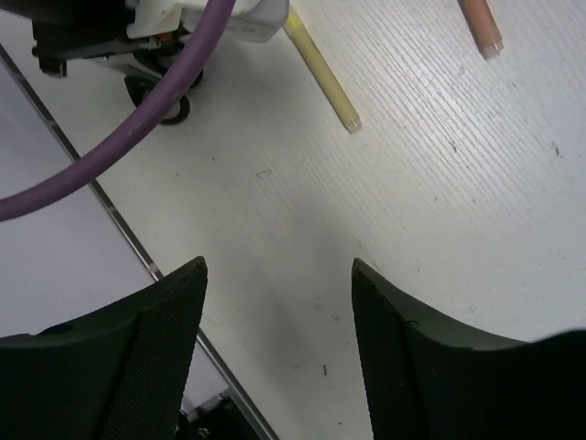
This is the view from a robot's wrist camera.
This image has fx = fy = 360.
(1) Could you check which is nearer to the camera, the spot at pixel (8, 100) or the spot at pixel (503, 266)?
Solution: The spot at pixel (503, 266)
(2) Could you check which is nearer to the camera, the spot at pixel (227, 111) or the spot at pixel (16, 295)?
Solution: The spot at pixel (227, 111)
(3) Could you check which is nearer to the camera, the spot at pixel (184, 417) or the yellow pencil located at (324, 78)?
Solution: The yellow pencil located at (324, 78)
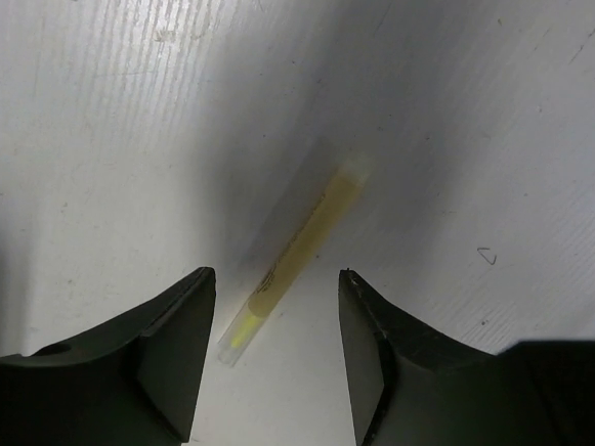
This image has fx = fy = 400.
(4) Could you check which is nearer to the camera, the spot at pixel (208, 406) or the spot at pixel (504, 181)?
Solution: The spot at pixel (504, 181)
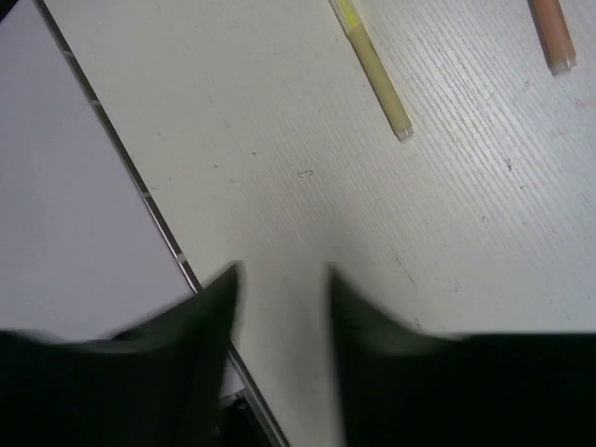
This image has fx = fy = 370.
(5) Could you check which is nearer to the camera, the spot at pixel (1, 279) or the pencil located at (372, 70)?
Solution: The pencil located at (372, 70)
